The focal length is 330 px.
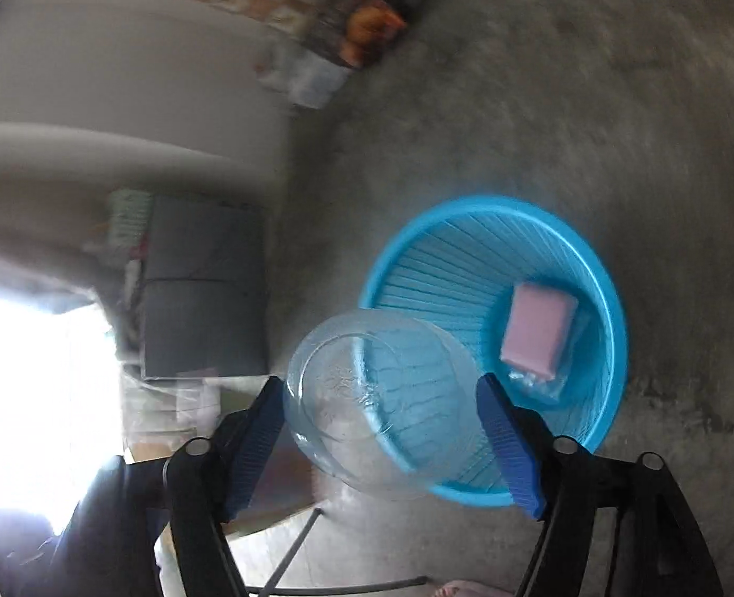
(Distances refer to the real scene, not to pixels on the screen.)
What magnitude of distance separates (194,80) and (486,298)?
1.170m

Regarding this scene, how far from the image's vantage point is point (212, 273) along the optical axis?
0.948 metres

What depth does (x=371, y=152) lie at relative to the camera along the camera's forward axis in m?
0.697

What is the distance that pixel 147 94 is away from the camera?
727 millimetres

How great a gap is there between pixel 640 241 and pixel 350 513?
770 millimetres

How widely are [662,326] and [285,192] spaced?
105.6 centimetres

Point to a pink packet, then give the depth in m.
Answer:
(538, 328), 0.344 m

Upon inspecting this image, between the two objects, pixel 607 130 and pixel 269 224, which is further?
pixel 269 224

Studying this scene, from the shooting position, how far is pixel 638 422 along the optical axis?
26.3 cm

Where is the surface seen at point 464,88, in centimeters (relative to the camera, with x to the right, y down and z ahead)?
(18.0, -40.1, 50.5)

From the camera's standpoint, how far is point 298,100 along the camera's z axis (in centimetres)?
90.1

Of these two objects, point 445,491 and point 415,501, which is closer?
point 445,491

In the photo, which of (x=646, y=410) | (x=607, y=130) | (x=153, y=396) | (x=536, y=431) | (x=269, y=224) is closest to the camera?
(x=536, y=431)

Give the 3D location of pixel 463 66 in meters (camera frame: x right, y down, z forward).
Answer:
(0.186, -0.466, 0.507)

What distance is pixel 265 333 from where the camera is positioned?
40.35 inches

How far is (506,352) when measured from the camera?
37.0 cm

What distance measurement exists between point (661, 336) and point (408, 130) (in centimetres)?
58.9

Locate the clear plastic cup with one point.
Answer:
[369, 408]

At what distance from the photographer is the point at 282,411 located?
0.383 feet
